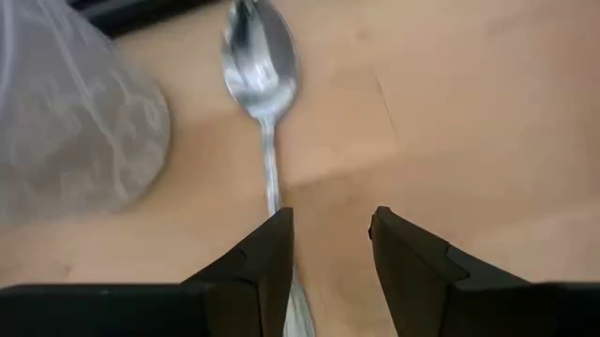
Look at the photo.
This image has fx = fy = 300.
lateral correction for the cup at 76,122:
left
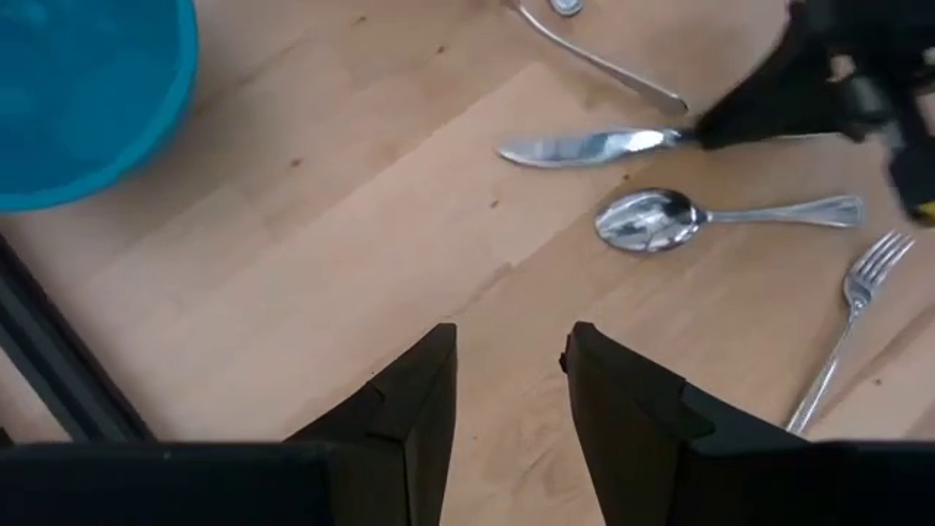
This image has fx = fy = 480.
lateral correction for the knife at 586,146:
right
